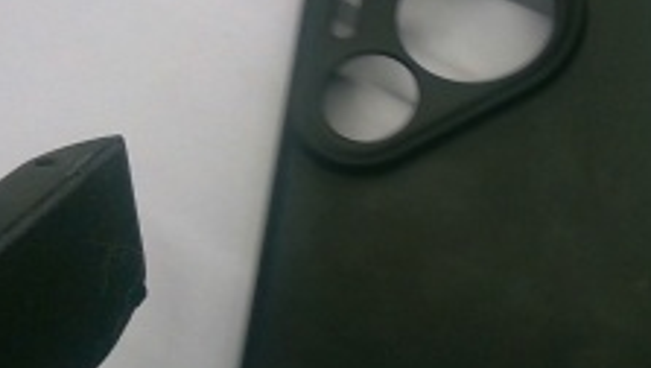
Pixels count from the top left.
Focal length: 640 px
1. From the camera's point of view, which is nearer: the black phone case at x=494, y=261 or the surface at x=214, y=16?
Going with the black phone case at x=494, y=261.
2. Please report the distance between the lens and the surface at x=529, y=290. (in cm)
The surface at x=529, y=290 sits about 9.9 cm away.
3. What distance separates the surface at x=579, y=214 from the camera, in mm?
100 mm from the camera.
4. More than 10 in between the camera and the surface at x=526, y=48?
no
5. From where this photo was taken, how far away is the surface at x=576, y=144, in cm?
The camera is 10.3 cm from the surface at x=576, y=144.
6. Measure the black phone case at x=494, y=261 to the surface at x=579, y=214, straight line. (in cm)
1.6 cm or so.
